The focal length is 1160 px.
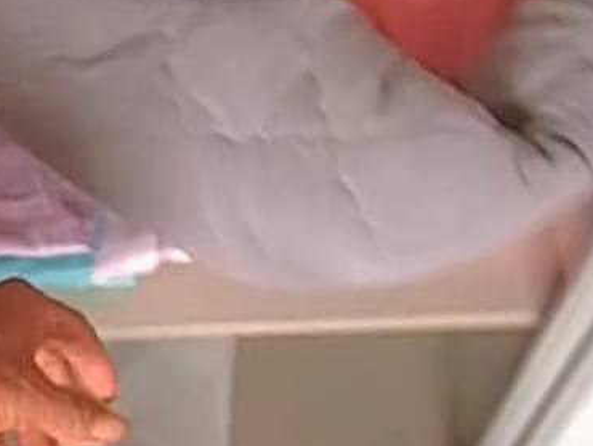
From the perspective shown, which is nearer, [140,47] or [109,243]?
[140,47]

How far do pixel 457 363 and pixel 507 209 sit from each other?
622 millimetres

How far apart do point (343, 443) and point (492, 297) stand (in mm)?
427

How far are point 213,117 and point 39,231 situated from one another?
8.05 inches

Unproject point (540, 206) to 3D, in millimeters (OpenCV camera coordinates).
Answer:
(123, -9, 601)

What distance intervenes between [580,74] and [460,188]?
0.084 meters

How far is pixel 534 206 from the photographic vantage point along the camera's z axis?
0.602m

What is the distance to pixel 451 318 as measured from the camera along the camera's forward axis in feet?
2.721

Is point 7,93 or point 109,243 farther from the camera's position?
point 109,243

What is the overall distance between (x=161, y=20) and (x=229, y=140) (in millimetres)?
84

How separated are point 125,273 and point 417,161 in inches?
10.56

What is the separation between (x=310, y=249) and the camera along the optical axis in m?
0.643

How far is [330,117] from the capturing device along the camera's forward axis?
2.104 feet

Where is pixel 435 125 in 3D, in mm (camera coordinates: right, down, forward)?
(71, -50, 599)

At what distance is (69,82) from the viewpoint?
0.650 m

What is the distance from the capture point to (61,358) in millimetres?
573

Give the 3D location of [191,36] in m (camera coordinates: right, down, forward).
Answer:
(-0.061, -0.108, 0.663)

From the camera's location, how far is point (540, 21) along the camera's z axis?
0.635 meters

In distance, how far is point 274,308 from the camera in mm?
824

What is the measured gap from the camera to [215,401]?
1.214 m
